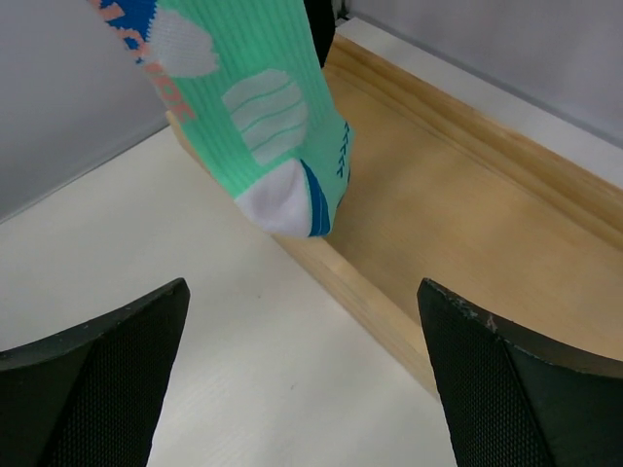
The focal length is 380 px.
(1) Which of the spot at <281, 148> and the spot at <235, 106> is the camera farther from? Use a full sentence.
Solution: Out of the spot at <281, 148> and the spot at <235, 106>, the one further from the camera is the spot at <281, 148>.
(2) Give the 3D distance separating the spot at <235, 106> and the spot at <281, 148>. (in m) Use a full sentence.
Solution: In the real scene, the spot at <235, 106> and the spot at <281, 148> are separated by 0.040 metres, point to point.
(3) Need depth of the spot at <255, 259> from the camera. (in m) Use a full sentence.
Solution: The depth of the spot at <255, 259> is 0.372 metres.
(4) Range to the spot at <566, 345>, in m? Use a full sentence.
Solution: From the look of it, the spot at <566, 345> is 0.088 metres from the camera.
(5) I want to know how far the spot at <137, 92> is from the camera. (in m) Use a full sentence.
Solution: The spot at <137, 92> has a depth from the camera of 0.513 metres.
